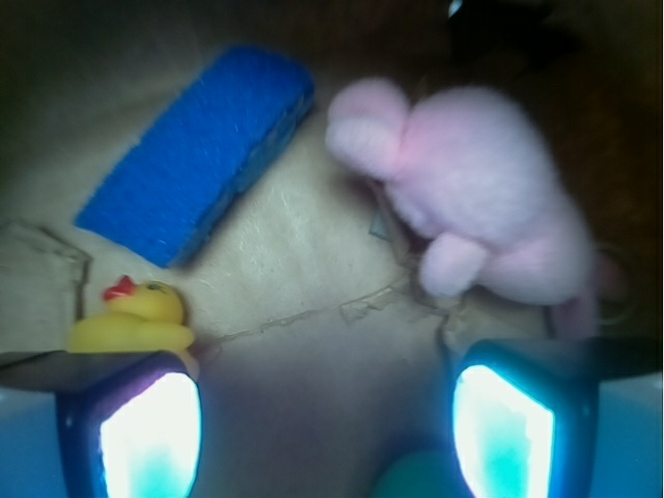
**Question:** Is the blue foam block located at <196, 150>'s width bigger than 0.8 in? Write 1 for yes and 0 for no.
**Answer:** 1

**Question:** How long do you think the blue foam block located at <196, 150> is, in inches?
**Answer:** Probably 2.7 in.

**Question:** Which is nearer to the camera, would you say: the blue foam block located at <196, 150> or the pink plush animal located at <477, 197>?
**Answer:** The pink plush animal is in front.

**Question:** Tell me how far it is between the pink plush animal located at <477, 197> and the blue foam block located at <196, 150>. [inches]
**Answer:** Roughly 2.8 in.

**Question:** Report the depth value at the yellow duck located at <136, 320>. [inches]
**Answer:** I'd say 3.3 in.

